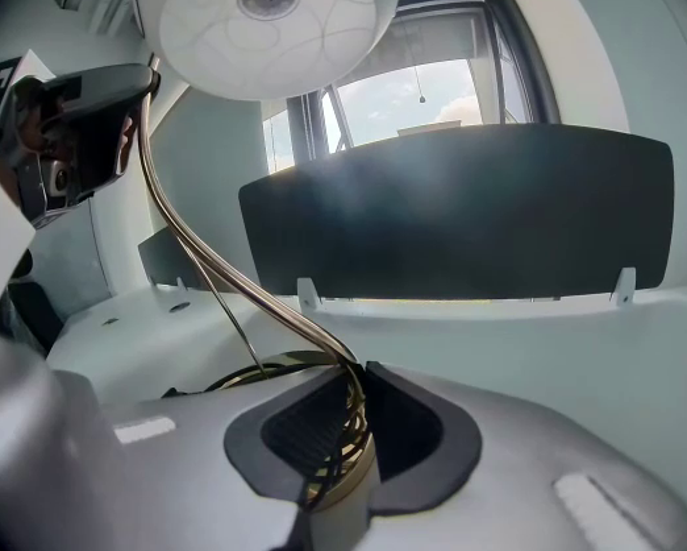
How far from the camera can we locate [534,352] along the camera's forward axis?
0.151 m

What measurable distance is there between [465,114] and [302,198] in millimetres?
745

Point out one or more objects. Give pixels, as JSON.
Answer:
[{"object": "shade", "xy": [267, 7]}]

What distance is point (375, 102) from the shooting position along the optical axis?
0.569m

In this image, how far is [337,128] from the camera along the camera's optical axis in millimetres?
612

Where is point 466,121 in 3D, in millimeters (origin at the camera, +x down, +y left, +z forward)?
(-588, -459, 553)

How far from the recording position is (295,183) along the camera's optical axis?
30.3 cm

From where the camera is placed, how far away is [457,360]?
0.595 ft

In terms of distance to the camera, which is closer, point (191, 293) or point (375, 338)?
point (375, 338)

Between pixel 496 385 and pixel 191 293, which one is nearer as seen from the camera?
pixel 496 385

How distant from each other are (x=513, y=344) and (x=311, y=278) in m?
0.321

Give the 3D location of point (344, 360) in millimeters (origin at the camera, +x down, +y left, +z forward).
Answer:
(43, 0, 98)

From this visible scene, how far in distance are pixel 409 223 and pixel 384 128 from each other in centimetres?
59.0

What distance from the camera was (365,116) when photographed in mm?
600

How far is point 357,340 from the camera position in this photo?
256 mm

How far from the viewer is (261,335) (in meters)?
0.307

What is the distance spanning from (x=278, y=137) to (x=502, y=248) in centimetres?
69.6

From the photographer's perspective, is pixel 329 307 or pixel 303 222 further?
pixel 329 307
